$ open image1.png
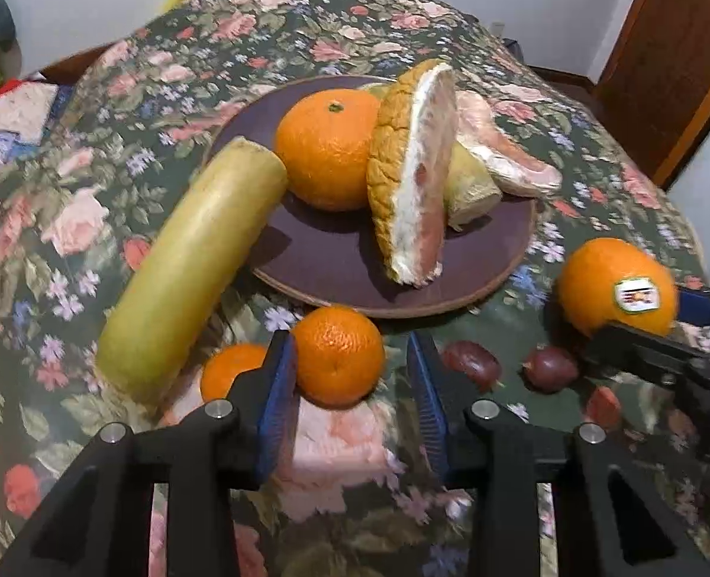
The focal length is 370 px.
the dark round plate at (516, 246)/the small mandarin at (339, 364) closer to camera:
The small mandarin
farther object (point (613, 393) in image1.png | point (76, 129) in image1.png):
Point (76, 129) in image1.png
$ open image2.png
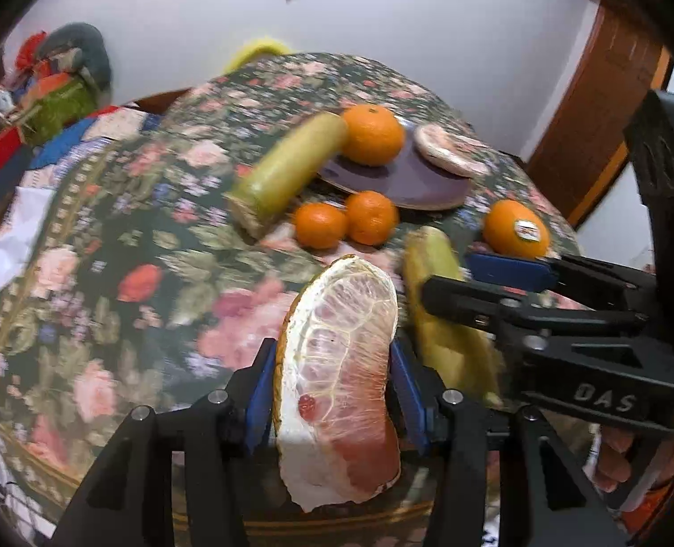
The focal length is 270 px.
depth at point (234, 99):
41 cm
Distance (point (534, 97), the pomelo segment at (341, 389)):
242 cm
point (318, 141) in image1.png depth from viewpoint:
15 cm
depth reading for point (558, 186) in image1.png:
19 cm
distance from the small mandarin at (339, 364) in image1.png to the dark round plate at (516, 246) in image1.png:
11 cm
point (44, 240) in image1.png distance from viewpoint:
15 cm
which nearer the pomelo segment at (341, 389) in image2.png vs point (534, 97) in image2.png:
The pomelo segment at (341, 389) in image2.png
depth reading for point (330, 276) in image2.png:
12 cm
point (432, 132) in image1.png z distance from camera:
14 cm
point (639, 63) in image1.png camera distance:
125 cm
